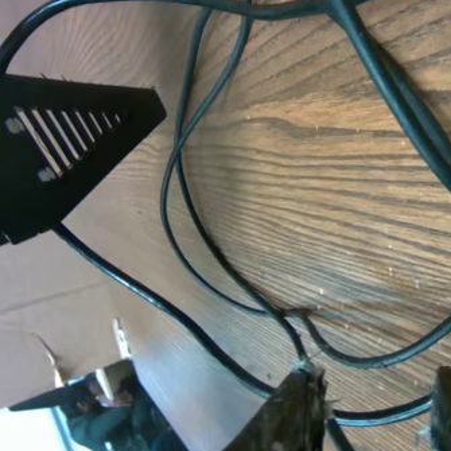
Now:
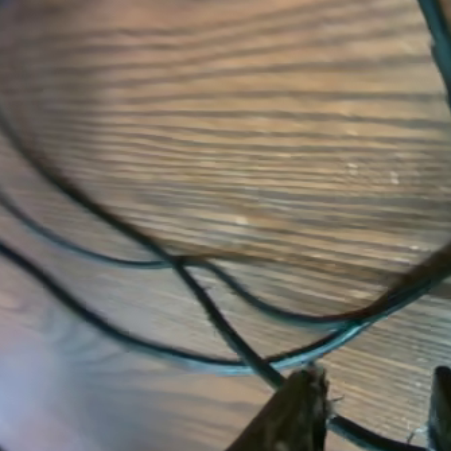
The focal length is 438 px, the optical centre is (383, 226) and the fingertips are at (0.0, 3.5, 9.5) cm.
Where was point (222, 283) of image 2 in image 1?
[309, 334]
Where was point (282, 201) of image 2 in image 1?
[347, 284]
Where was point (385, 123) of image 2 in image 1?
[410, 244]
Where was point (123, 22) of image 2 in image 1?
[254, 144]
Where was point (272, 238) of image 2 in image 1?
[340, 309]
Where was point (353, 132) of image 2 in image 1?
[390, 246]
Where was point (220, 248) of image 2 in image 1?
[307, 307]
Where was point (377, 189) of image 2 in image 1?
[407, 289]
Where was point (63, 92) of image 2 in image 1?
[219, 181]
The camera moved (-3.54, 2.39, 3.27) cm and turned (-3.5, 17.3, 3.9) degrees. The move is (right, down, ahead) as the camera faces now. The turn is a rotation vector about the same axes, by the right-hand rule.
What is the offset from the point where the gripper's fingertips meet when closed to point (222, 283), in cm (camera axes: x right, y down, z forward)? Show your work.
In image 1: (309, 334)
Lens distortion: small
With the camera's turn undone = (309, 334) rotated by (3.5, -17.3, -3.9) degrees = (171, 325)
Shift in x = 171 − 222 = -51 px
Pixels from centre = 171 − 383 = -212 px
Depth = (focal length × move right − pixels from centre × move ahead) / shift = (438 × (-3.54) − (-212) × 3.27) / (-51) = (-1550.52 − (-693.24)) / (-51) = -857.28 / (-51) = 16.8 cm
Right of the camera = (x − centre x) × depth / focal length = (222 − 383) × 16.8 / 438 = -6.2 cm
Down from the camera = (y − centre y) × depth / focal length = (283 − 226) × 16.8 / 438 = 2.2 cm
Offset = (right, down, depth) − fingertips = (-6.2, 2.2, 16.8) − (0.0, 3.5, 9.5) = (-6.2, -1.3, 7.3) cm
Would the fingertips close on that exact spot? no
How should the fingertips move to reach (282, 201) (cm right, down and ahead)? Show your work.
In image 1: (347, 284)
Lens distortion: small
With the camera's turn undone = (347, 284) rotated by (3.5, -17.3, -3.9) degrees = (210, 267)
Shift in x = 210 − 282 = -72 px
Pixels from centre = 210 − 383 = -173 px
Depth = (focal length × move right − pixels from centre × move ahead) / shift = (438 × (-3.54) − (-173) × 3.27) / (-72) = (-1550.52 − (-565.71)) / (-72) = -984.81 / (-72) = 13.7 cm
Right of the camera = (x − centre x) × depth / focal length = (282 − 383) × 13.7 / 438 = -3.2 cm
Down from the camera = (y − centre y) × depth / focal length = (201 − 226) × 13.7 / 438 = -0.8 cm
Offset = (right, down, depth) − fingertips = (-3.2, -0.8, 13.7) − (0.0, 3.5, 9.5) = (-3.2, -4.3, 4.2) cm
Would the fingertips close on that exact spot? no
